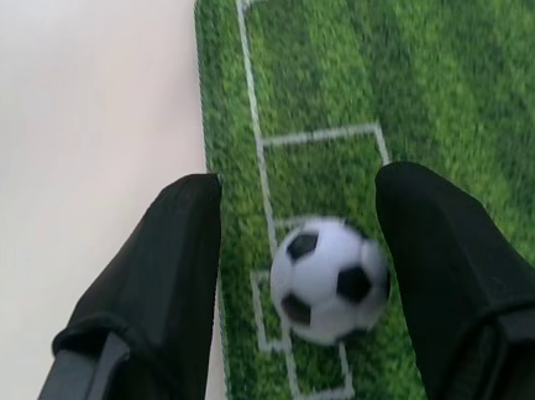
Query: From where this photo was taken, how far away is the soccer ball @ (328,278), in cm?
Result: around 8.8 cm
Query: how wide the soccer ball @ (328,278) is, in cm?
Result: around 2.4 cm
